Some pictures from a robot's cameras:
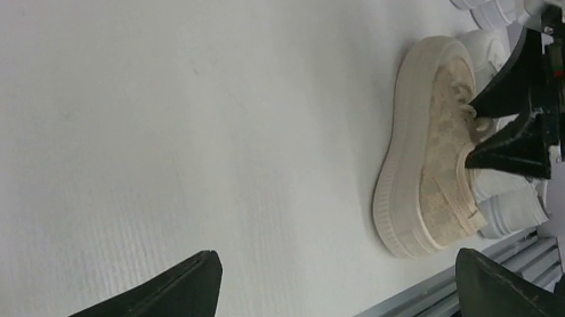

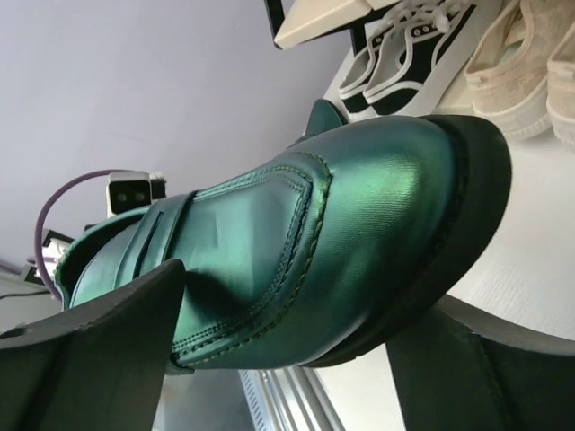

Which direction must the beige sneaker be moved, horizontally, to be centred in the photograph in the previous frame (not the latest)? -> Left.
